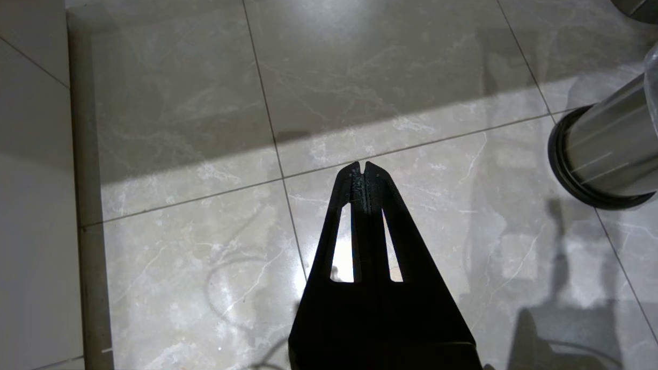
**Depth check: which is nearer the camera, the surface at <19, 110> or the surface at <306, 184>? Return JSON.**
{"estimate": "surface at <19, 110>"}

